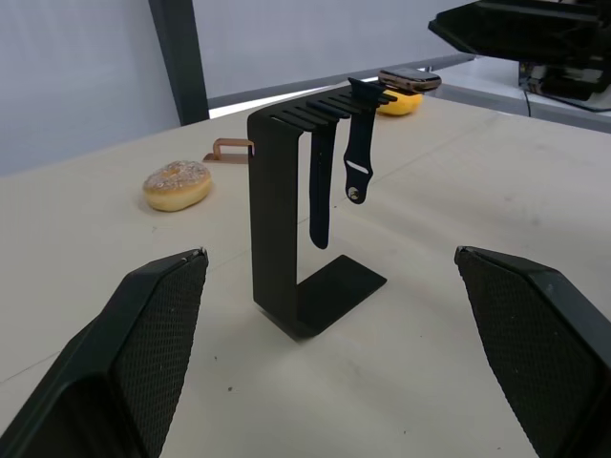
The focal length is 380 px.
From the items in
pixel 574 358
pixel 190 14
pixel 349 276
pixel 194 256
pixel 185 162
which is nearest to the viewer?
pixel 574 358

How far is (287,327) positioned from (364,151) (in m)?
0.155

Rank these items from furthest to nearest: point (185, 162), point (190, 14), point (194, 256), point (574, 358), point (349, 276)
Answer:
point (190, 14) > point (185, 162) > point (349, 276) > point (194, 256) > point (574, 358)

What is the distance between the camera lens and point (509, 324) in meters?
0.078

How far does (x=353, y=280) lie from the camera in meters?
0.365

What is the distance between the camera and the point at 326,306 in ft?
1.095

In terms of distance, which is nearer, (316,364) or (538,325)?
(538,325)

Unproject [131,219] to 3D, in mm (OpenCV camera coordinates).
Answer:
(-215, -10, 464)

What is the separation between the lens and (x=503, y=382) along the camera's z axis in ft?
0.261

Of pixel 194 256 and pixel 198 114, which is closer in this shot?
pixel 194 256

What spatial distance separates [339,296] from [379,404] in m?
0.108

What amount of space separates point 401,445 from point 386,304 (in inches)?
5.06

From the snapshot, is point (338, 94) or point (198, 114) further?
point (198, 114)

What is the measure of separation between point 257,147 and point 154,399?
0.618ft

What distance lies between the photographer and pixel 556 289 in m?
0.069

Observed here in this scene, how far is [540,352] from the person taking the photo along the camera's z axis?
0.068m

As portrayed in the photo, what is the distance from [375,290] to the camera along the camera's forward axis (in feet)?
1.171

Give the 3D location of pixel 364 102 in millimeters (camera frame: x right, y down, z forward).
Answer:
(39, -81, 240)

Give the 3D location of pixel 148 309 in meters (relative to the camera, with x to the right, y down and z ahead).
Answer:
(-0.028, 0.015, 0.067)

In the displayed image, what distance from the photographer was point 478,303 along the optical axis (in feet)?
0.298

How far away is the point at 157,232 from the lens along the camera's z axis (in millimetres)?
439

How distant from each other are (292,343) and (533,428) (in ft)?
0.807
